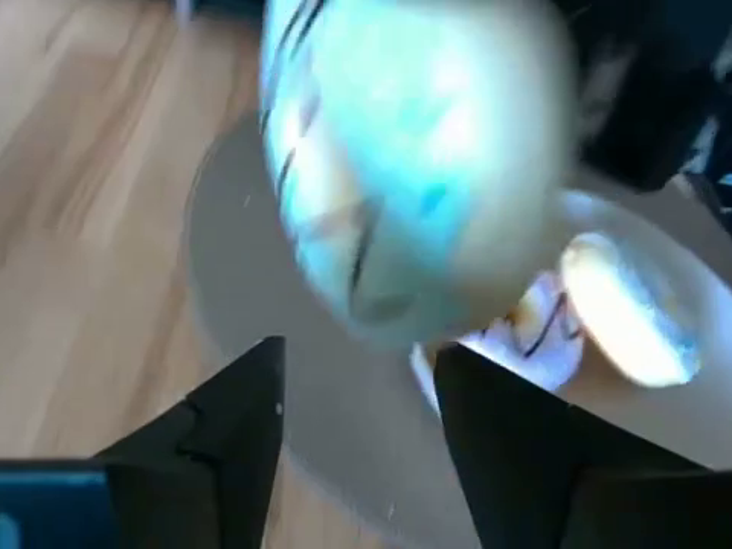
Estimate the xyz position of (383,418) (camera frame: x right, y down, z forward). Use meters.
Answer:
(0.008, 0.069, 0.237)

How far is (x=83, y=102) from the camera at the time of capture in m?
0.324

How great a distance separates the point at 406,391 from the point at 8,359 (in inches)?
7.34

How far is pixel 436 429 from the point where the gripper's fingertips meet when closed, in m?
0.145

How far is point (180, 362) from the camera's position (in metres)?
0.230

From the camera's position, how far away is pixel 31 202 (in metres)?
0.263

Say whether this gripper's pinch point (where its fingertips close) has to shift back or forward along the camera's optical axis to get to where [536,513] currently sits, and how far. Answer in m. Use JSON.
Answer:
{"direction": "back", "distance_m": 0.039}

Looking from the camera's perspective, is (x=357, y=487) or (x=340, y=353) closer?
(x=357, y=487)

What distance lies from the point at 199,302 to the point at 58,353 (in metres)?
0.069

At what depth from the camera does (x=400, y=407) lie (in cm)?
24.2

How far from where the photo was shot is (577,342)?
0.246 meters

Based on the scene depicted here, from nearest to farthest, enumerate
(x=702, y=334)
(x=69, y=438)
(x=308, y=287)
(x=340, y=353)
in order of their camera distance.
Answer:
(x=69, y=438)
(x=340, y=353)
(x=308, y=287)
(x=702, y=334)

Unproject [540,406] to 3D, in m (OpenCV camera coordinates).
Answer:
(0.026, 0.020, 0.077)

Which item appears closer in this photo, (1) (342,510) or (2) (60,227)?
(1) (342,510)

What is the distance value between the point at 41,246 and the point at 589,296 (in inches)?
11.30

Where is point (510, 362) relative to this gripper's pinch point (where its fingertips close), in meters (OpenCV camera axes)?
(0.063, 0.020, 0.119)

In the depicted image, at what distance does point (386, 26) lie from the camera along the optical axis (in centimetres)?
9.1

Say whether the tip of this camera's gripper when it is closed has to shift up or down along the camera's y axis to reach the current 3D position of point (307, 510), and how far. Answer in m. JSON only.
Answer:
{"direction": "down", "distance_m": 0.079}

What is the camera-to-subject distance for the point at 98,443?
0.652 ft

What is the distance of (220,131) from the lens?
33.8 centimetres

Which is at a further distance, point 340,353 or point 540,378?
point 340,353

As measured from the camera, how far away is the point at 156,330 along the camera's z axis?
0.236 metres

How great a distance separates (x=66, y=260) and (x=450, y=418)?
0.761 ft

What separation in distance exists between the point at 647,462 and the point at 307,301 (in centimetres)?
21.5

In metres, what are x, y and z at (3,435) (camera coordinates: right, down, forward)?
(-0.150, 0.067, 0.191)

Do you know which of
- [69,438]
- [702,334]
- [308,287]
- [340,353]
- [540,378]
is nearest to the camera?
[69,438]

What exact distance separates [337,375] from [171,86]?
0.257 m
